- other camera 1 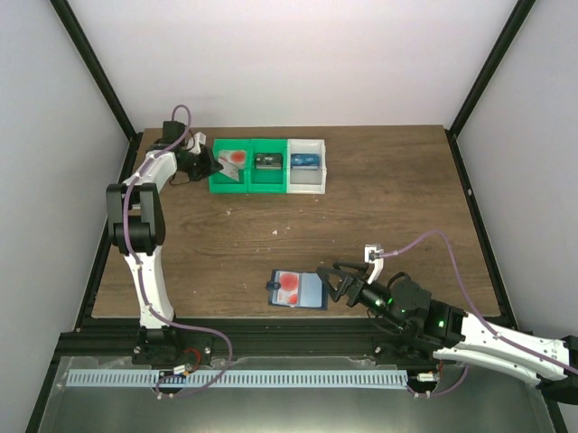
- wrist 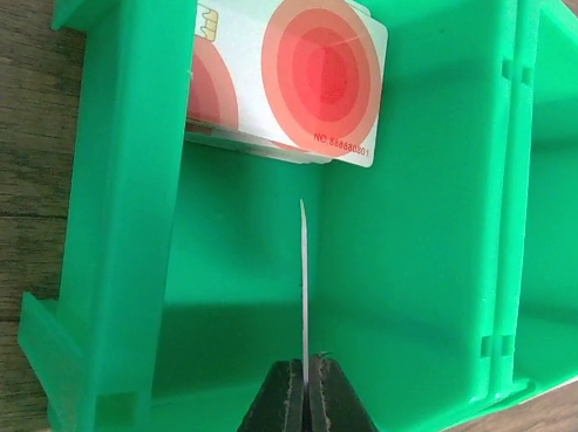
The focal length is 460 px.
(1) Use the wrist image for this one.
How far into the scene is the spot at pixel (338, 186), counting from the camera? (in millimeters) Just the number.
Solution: 191
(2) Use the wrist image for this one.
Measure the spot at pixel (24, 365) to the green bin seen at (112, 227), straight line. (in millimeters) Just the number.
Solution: 91
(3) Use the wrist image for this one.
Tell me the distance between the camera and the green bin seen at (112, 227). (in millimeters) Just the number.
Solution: 73
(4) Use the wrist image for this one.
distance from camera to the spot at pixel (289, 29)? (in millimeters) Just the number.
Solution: 144
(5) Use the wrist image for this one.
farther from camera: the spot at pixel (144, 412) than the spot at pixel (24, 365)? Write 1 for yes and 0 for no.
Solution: 0
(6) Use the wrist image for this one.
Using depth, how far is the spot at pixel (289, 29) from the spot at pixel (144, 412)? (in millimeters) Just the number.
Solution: 116
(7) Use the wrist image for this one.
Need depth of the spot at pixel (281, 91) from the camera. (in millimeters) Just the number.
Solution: 143
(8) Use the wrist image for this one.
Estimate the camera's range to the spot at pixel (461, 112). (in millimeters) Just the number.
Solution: 150
